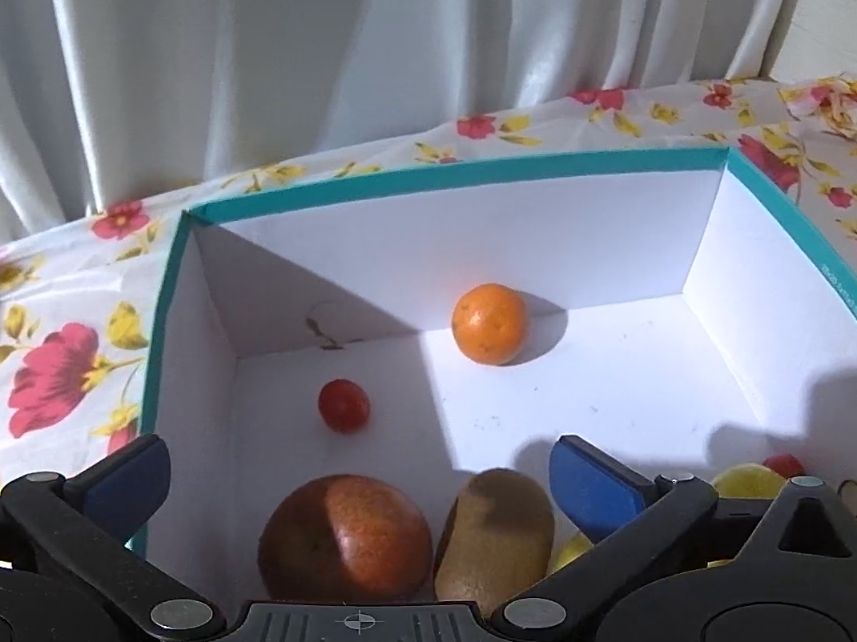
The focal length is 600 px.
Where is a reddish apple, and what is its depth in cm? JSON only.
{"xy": [346, 538], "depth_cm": 20.3}
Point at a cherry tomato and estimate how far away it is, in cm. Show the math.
Pixel: (344, 406)
Edge pixels: (344, 379), (344, 434)
Size in pixels = 434 - 379 = 55 px
True size ≈ 2.8 cm
Distance = focal length * true size / size in pixels = 600 * 2.8 / 55 = 30.5 cm
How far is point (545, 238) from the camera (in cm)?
30.3
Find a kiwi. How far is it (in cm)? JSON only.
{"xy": [494, 532], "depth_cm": 21.8}
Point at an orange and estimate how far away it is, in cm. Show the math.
Pixel: (488, 324)
Edge pixels: (483, 364), (496, 283)
Size in pixels = sqrt((496 - 483)^2 + (364 - 283)^2) = 82 px
True size ≈ 4.3 cm
Distance = focal length * true size / size in pixels = 600 * 4.3 / 82 = 31.5 cm
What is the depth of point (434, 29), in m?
0.442
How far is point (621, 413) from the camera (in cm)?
29.0
